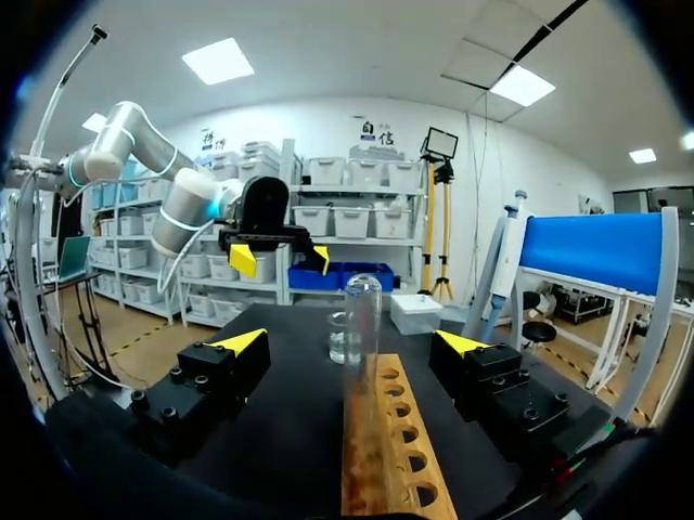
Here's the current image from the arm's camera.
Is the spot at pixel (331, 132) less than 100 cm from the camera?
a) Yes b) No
b
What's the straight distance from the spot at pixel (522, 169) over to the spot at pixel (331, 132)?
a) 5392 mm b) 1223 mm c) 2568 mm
c
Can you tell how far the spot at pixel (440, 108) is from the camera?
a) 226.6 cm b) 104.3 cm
a
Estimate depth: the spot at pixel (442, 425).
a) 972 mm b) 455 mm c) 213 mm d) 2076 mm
c
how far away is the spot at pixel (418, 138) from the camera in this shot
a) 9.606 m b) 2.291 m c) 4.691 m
b
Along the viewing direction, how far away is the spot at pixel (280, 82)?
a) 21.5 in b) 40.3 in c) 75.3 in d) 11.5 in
c
